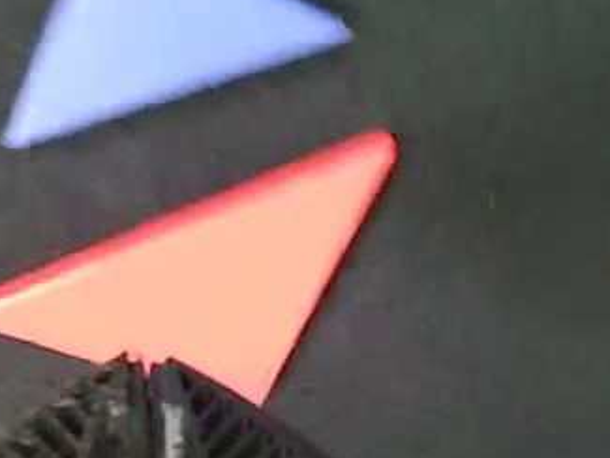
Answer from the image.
Work out how far the spot at pixel [355, 111] is from the camera's viewpoint. Roughly is fine.
17cm
is the red triangle at pixel [207, 271] nearer to camera compared to the spot at pixel [205, 2]
no
Please tell me the depth of the spot at pixel [427, 370] as seen from the camera. Roughly is fine.
19cm
From the camera, how far is the spot at pixel [6, 92]? Roughly is fine.
16cm
Is the spot at pixel [325, 149] less than 7cm away from where the picture was taken?
no
